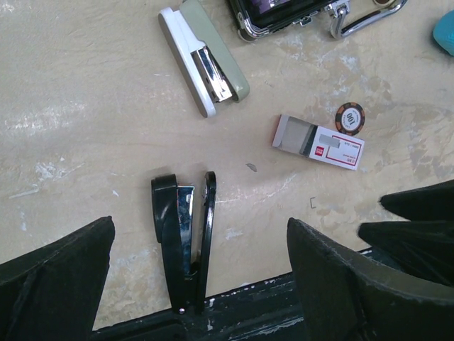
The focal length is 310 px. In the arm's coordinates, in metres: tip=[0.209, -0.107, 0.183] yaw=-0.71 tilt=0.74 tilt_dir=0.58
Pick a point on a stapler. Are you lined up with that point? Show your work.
Stapler: pixel (215, 78)
Where the gripper would land if it went straight down: (167, 176)
Gap right in the picture ≈ 0.045 m
Gap up in the picture ≈ 0.093 m
Picture right, in the arm's axes = (cos(yaw), sin(yaw)) = (cos(-0.71), sin(-0.71)) = (0.758, -0.652)
Picture up, in the arm's axes = (-sin(yaw), cos(yaw)) = (0.652, 0.758)
Move = gap right × picture right + gap up × picture up = 0.045 × (0.758, -0.652) + 0.093 × (0.652, 0.758) = (0.095, 0.041) m
New position = tip + move = (0.209, -0.107) + (0.095, 0.041) = (0.304, -0.066) m
Distance to move = √(0.095² + 0.041²) = 0.103 m
Lined up (within 0.02 m)? 0.103 ≥ 0.02, so no
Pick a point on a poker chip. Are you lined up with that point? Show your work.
Poker chip: pixel (350, 111)
Where the gripper would land if it went straight down: (167, 176)
Gap right in the picture ≈ 0.218 m
Gap up in the picture ≈ 0.067 m
Picture right, in the arm's axes = (cos(yaw), sin(yaw)) = (cos(-0.71), sin(-0.71)) = (0.758, -0.652)
Picture up, in the arm's axes = (-sin(yaw), cos(yaw)) = (0.652, 0.758)
Move = gap right × picture right + gap up × picture up = 0.218 × (0.758, -0.652) + 0.067 × (0.652, 0.758) = (0.209, -0.091) m
New position = tip + move = (0.209, -0.107) + (0.209, -0.091) = (0.418, -0.198) m
Distance to move = √(0.209² + (-0.091)²) = 0.228 m
Lined up (within 0.02 m)? 0.228 ≥ 0.02, so no
